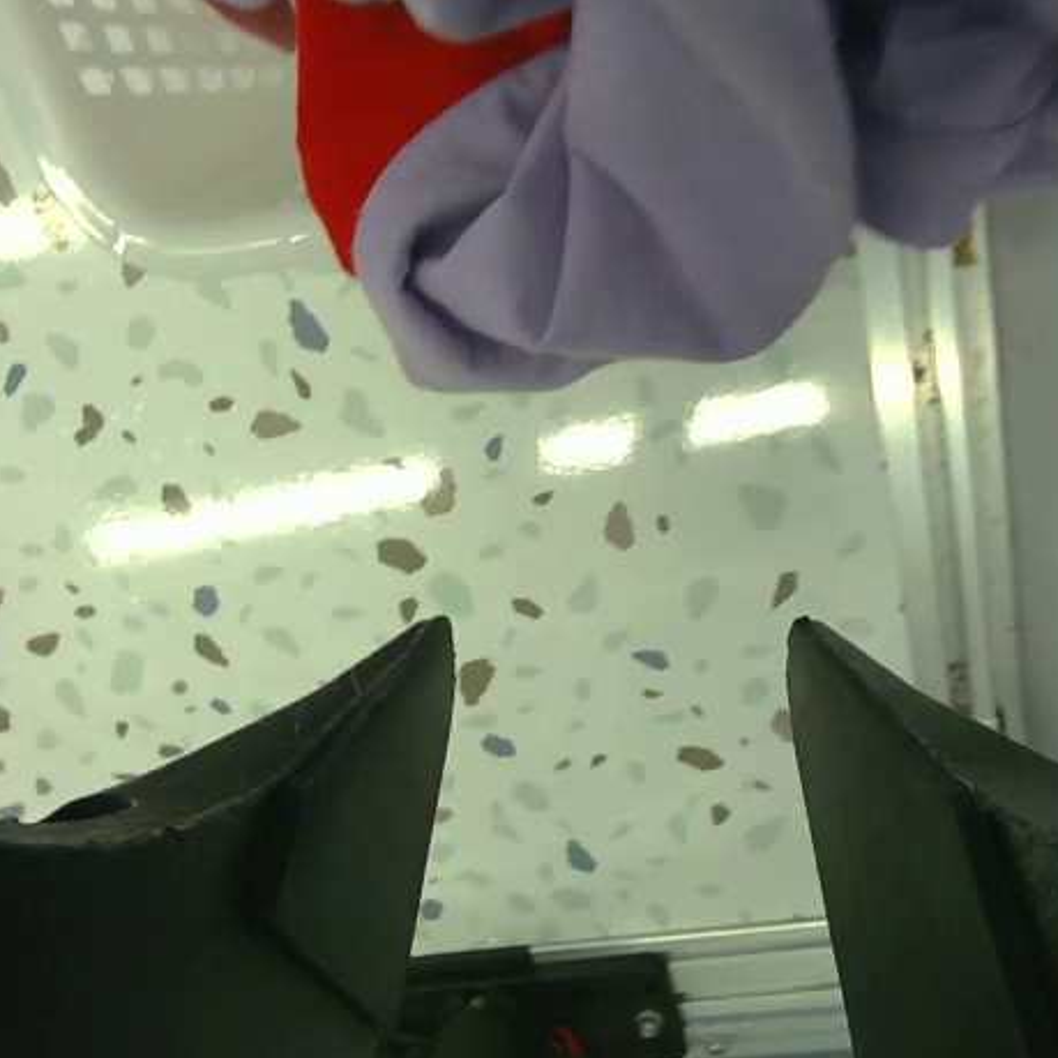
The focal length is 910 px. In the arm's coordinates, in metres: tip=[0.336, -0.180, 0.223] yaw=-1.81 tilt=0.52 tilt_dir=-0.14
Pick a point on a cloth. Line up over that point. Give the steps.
Cloth: at (632, 178)
Where the gripper would land: (658, 378)
Error right in the picture ≈ -0.001 m
Error up in the picture ≈ 0.070 m
Picture right, in the arm's axes = (cos(yaw), sin(yaw)) = (cos(-1.81), sin(-1.81)) = (-0.237, -0.972)
Picture up, in the arm's axes = (-sin(yaw), cos(yaw)) = (0.972, -0.237)
Move = error right · picture right + error up · picture up = -0.001 · (-0.237, -0.972) + 0.070 · (0.972, -0.237) = (0.068, -0.016) m
Goal = tip + move = (0.336, -0.180) + (0.068, -0.016) = (0.404, -0.196) m
Distance to move = √(0.068² + (-0.016)²) = 0.070 m
Lined up already (within 0.02 m)? 0.070 ≥ 0.02, so no
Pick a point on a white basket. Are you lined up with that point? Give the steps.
White basket: at (155, 114)
Where the gripper would land: (658, 378)
Error right in the picture ≈ -0.136 m
Error up in the picture ≈ 0.088 m
Picture right, in the arm's axes = (cos(yaw), sin(yaw)) = (cos(-1.81), sin(-1.81)) = (-0.237, -0.972)
Picture up, in the arm's axes = (-sin(yaw), cos(yaw)) = (0.972, -0.237)
Move = error right · picture right + error up · picture up = -0.136 · (-0.237, -0.972) + 0.088 · (0.972, -0.237) = (0.118, 0.111) m
Goal = tip + move = (0.336, -0.180) + (0.118, 0.111) = (0.454, -0.069) m
Distance to move = √(0.118² + 0.111²) = 0.162 m
Lined up (within 0.02 m)? 0.162 ≥ 0.02, so no
